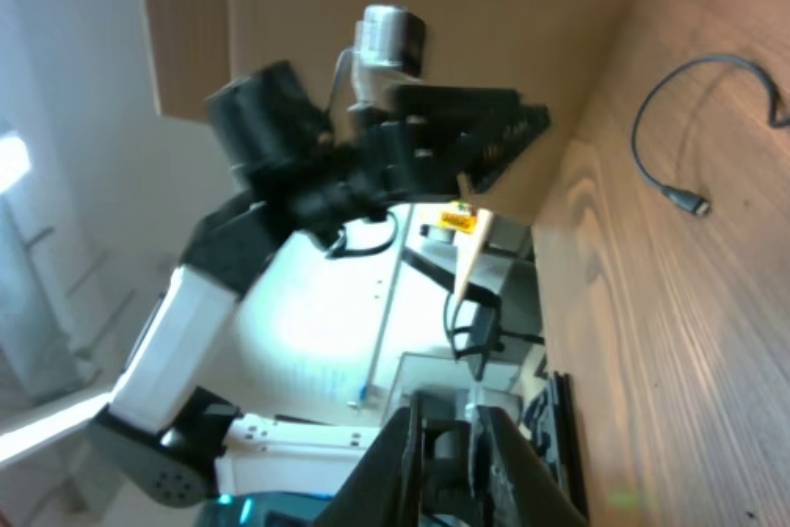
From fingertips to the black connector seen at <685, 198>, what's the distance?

40.3 centimetres.

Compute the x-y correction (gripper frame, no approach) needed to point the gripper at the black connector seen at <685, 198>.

Right by 19.8 centimetres; down by 7.5 centimetres.

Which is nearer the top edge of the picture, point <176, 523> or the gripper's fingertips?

The gripper's fingertips.

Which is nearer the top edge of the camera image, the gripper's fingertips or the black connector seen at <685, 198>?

The black connector seen at <685, 198>.

